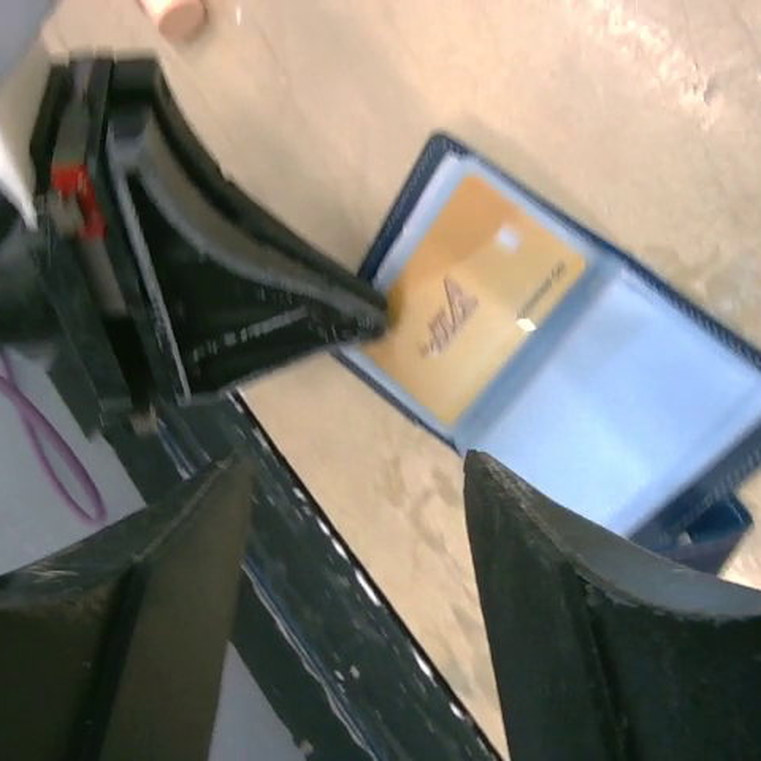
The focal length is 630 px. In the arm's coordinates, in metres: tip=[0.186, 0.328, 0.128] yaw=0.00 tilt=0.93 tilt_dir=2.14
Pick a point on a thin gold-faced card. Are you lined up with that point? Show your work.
Thin gold-faced card: at (487, 273)
Where the gripper would land if lowered vertically: (524, 407)
Error right in the picture ≈ -0.015 m
Error up in the picture ≈ 0.050 m
Picture right, in the arm's axes = (cos(yaw), sin(yaw)) = (cos(0.00), sin(0.00)) = (1.000, 0.000)
Picture up, in the arm's axes = (-sin(yaw), cos(yaw)) = (0.000, 1.000)
Move = error right × picture right + error up × picture up = -0.015 × (1.000, 0.000) + 0.050 × (0.000, 1.000) = (-0.015, 0.050) m
Target = tip + move = (0.186, 0.328) + (-0.015, 0.050) = (0.171, 0.378) m
Distance to move = √((-0.015)² + 0.050²) = 0.052 m
Lined up (within 0.02 m)? 0.052 ≥ 0.02, so no
